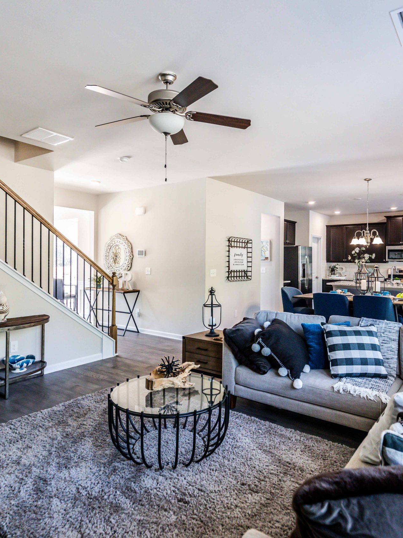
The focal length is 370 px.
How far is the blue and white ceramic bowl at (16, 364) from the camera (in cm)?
389.3
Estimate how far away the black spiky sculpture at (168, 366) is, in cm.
266.2
